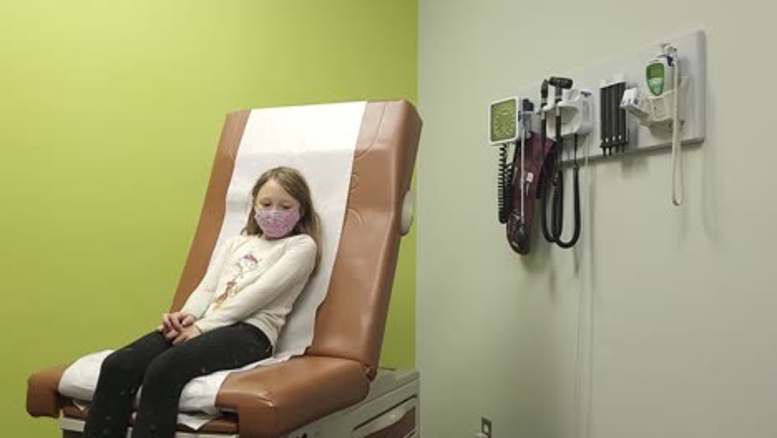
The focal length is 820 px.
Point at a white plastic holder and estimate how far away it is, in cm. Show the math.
Location: (656, 107)
Edges: (621, 107), (684, 105)
Size in the image = √((684 - 621)² + (107 - 105)²) = 63 px
Real size ≈ 17.0 cm
Depth = focal length × real size / size in the image = 820 × 17.0 / 63 = 221.3 cm
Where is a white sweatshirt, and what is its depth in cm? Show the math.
Location: (253, 282)
Edges: (195, 316), (314, 248)
Size in the image = √((314 - 195)² + (316 - 248)²) = 137 px
Real size ≈ 39.9 cm
Depth = focal length × real size / size in the image = 820 × 39.9 / 137 = 238.8 cm
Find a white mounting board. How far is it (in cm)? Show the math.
Location: (636, 78)
Edges: (535, 123), (706, 77)
Size in the image = √((706 - 535)² + (123 - 77)²) = 177 px
Real size ≈ 47.2 cm
Depth = focal length × real size / size in the image = 820 × 47.2 / 177 = 218.7 cm
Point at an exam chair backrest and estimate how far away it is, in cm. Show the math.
Location: (357, 241)
Edges: (307, 354), (374, 102)
Size in the image = √((374 - 307)² + (354 - 102)²) = 261 px
Real size ≈ 77.6 cm
Depth = focal length × real size / size in the image = 820 × 77.6 / 261 = 243.8 cm
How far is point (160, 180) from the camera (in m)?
2.98
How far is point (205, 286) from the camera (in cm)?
248.9
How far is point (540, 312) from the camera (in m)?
2.75
